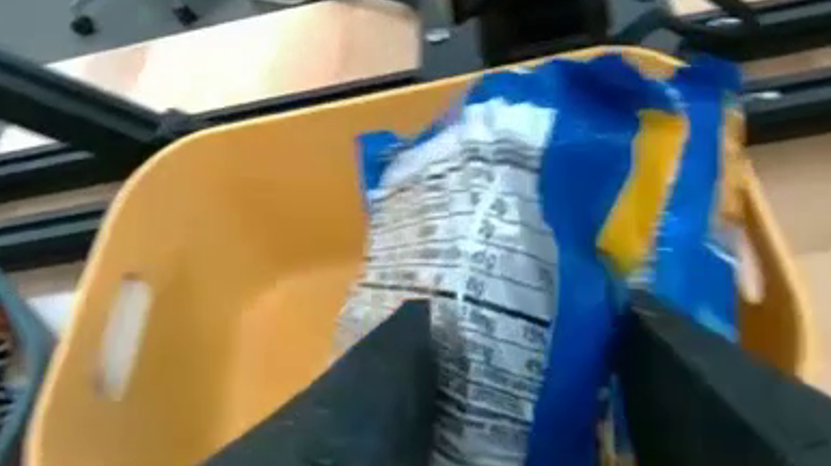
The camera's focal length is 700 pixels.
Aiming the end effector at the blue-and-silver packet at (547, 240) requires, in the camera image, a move up.
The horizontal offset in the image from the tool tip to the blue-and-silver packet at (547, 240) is 0.3 cm to the right.
